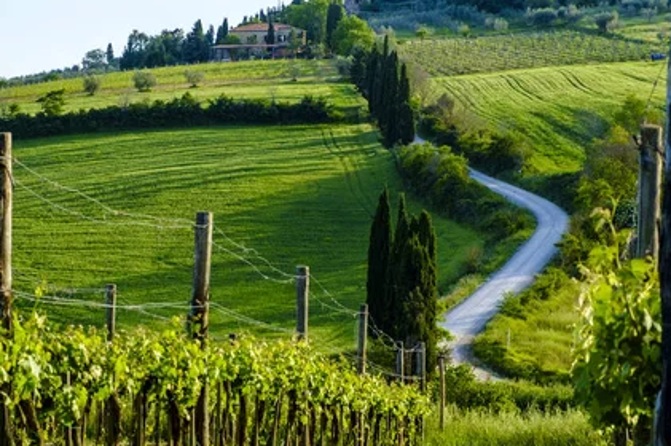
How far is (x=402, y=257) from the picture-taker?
3525 centimetres

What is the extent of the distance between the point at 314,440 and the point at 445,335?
17505 mm

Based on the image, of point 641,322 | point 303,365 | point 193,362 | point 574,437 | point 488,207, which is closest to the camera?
point 641,322

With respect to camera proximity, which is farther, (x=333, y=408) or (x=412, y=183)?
(x=412, y=183)

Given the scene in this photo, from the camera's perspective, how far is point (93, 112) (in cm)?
7472

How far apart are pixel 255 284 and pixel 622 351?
39.4m

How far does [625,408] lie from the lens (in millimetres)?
7159

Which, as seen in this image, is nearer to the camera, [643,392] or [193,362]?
[643,392]

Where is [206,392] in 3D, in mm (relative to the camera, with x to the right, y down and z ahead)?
(-1563, 2055, 13005)

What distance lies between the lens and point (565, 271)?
1860 inches

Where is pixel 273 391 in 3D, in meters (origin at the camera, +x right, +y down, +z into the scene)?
(-0.84, 2.27, 14.51)

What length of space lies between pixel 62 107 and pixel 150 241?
2890 centimetres

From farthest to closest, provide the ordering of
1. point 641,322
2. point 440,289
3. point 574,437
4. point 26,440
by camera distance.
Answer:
point 440,289, point 574,437, point 26,440, point 641,322

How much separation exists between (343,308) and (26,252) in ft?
51.2

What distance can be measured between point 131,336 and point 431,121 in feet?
211

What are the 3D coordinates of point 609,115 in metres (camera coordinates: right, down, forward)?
(19.72, -7.74, 78.25)

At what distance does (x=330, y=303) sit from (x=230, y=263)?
6736mm

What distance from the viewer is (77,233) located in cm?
5261

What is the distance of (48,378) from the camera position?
9.87 metres

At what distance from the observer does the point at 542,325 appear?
42.0 m

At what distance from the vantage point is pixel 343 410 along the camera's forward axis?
17346 mm

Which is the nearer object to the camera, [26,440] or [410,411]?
[26,440]

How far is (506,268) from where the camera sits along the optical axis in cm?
4872
